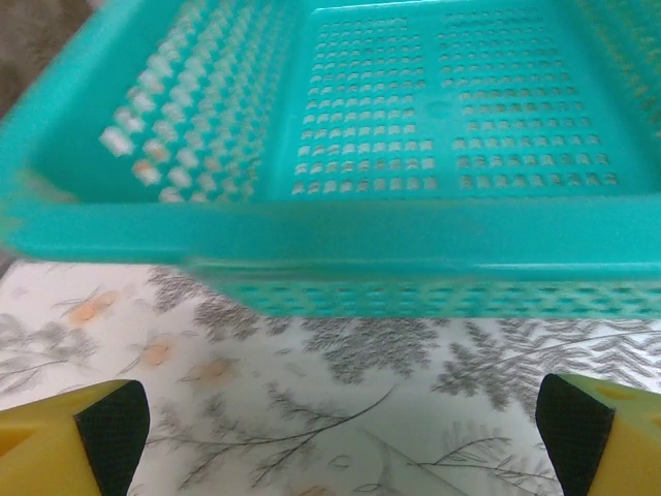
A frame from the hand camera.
1. Compute the depth of the point at x=10, y=308 in camera coordinates. A rough figure will do.
It's roughly 200 millimetres from the lens.
2. Tell me how far into the scene the point at x=32, y=153 sits, measured from the camera. A rough figure will do.
115 millimetres from the camera.
3. Okay, the point at x=365, y=78 versus the point at x=485, y=309: which one's closer to the camera?
The point at x=485, y=309 is nearer the lens.
4. How far is the point at x=95, y=168 from where the picture was taken? A rough figure will do.
It's about 133 millimetres away.
